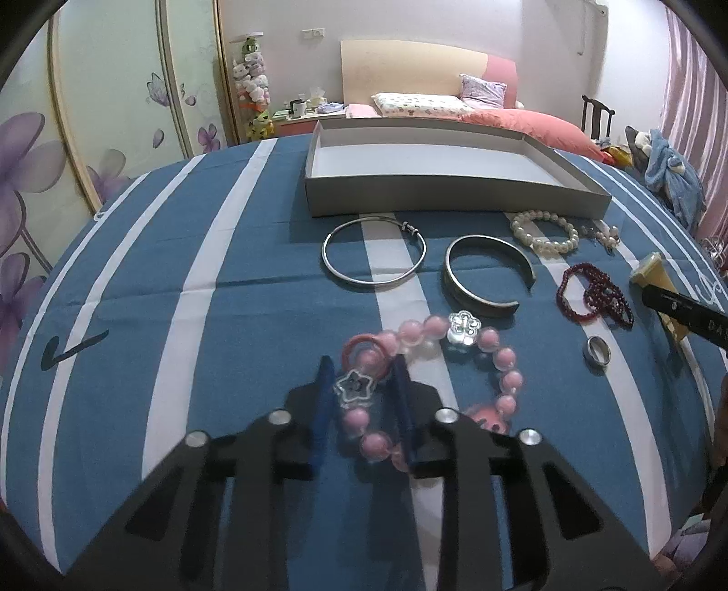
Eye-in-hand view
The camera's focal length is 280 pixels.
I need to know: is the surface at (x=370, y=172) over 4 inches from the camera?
Yes

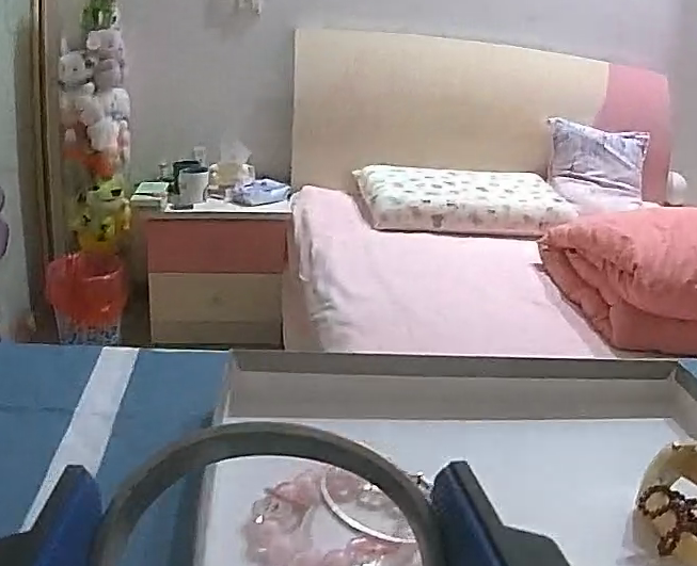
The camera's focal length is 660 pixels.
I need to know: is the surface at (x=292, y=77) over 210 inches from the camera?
No

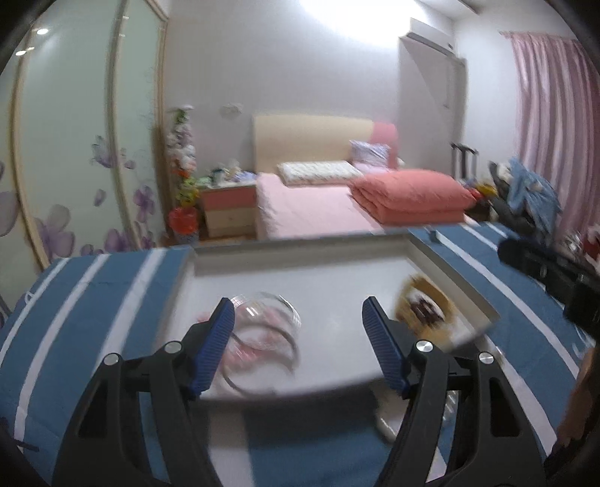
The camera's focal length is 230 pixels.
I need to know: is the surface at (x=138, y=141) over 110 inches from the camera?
No

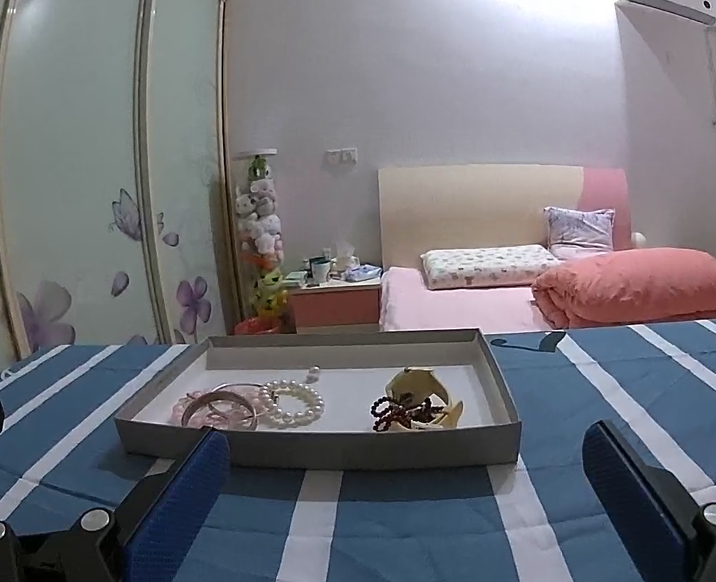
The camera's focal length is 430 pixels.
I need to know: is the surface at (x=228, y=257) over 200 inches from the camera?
No

